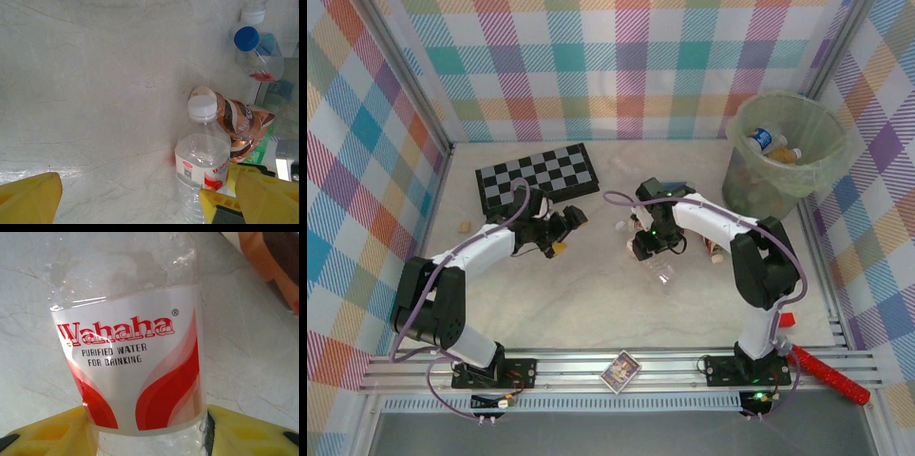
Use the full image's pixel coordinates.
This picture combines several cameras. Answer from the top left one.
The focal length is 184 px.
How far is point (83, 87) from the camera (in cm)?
14.7
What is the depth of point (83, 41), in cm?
13.6
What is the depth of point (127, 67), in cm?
16.9
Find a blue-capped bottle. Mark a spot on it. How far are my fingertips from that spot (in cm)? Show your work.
Where the fingertips would meet: at (148, 181), depth: about 9.3 cm
Blue-capped bottle: at (254, 47), depth: about 26.1 cm
Forward = object depth - fingertip depth = 26.1 - 9.3 = 16.8 cm
Right of the fingertips: about 15.4 cm
Down from the fingertips: about -13.0 cm
Straight-line distance = sqrt(forward^2 + right^2 + down^2) = sqrt(16.8^2 + 15.4^2 + (-13.0)^2) = 26.2 cm
